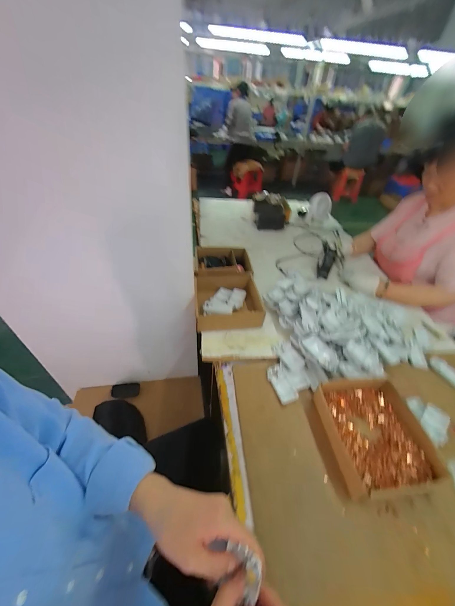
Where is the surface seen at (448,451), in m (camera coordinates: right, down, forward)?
(0.474, 0.318, 0.507)

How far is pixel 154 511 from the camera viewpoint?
0.280 m

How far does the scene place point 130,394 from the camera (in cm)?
93.4

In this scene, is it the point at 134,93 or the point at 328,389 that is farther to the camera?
the point at 328,389

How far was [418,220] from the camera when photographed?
0.900 meters

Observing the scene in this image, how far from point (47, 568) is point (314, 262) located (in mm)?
1094

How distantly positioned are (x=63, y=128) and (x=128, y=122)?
8.8 cm

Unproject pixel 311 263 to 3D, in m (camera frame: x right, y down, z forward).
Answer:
(0.374, -0.178, 1.052)

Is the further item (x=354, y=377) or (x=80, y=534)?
(x=354, y=377)

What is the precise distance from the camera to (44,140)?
279mm

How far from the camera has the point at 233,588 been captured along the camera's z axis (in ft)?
0.811

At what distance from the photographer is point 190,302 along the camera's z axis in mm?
624

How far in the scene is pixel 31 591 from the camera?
0.216m

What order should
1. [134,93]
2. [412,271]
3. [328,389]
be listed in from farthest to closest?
[412,271]
[328,389]
[134,93]

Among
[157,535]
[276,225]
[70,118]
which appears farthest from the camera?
[276,225]

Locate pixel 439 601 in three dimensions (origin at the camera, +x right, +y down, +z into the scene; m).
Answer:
(0.319, 0.450, 0.356)

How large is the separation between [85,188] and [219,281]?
1.627 feet

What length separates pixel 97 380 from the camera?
3.050 ft

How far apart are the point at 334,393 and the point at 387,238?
0.782 meters

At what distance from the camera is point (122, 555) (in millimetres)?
370

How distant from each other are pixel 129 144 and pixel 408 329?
2.875 feet

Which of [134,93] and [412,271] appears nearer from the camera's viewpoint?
[134,93]

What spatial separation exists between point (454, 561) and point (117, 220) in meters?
0.803
